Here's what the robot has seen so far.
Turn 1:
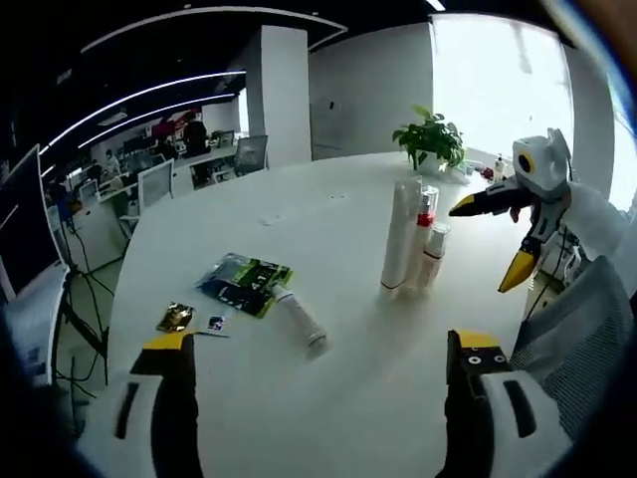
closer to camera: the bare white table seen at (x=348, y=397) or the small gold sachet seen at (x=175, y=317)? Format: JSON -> {"value": "bare white table"}
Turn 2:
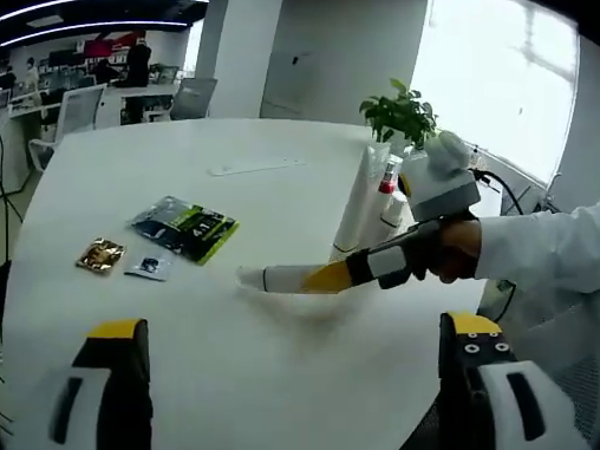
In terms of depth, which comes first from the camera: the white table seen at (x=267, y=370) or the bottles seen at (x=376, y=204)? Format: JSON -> {"value": "white table"}
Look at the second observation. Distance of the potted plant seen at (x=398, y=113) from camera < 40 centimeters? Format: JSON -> {"value": false}
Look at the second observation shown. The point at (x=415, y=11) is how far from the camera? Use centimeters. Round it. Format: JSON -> {"value_cm": 175}
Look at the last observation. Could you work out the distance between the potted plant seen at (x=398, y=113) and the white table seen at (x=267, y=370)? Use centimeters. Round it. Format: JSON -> {"value_cm": 109}
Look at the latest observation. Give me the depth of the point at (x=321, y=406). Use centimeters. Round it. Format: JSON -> {"value_cm": 19}
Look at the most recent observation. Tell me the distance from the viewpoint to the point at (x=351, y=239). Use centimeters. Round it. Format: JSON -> {"value_cm": 34}
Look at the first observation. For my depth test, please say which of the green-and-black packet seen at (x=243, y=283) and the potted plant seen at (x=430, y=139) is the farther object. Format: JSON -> {"value": "potted plant"}
